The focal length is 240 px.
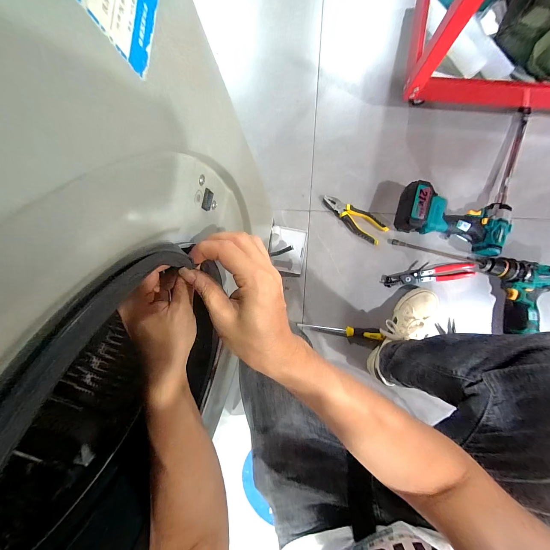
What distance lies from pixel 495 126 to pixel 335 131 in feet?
1.206

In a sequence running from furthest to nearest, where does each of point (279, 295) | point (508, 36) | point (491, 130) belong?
point (491, 130)
point (508, 36)
point (279, 295)

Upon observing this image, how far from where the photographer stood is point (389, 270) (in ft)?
2.079

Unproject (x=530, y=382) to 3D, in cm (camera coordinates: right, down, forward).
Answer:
(24.6, 10.3, 23.1)

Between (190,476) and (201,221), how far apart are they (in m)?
0.262

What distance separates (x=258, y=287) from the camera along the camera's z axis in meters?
0.188

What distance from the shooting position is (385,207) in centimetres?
61.9

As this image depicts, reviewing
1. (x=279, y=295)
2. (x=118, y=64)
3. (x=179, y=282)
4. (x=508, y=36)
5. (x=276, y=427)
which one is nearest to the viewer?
(x=118, y=64)

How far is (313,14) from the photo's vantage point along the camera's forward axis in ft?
2.002

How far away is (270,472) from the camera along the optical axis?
1.163 feet

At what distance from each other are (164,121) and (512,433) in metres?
0.391

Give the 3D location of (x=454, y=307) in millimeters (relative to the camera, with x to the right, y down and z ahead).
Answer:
(461, 83, 615)

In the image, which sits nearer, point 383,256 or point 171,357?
point 171,357

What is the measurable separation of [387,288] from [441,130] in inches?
16.25

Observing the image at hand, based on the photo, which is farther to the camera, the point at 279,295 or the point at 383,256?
the point at 383,256

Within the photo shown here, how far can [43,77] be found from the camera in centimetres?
6.6

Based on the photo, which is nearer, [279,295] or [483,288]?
[279,295]

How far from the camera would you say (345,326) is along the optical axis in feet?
2.098

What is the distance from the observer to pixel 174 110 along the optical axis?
124mm

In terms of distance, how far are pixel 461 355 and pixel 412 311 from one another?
0.833 ft

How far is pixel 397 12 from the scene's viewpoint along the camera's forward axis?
1.886ft

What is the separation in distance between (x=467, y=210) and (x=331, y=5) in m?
0.611

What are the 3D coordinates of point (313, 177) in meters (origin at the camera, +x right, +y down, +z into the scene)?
(0.103, -0.263, 0.644)
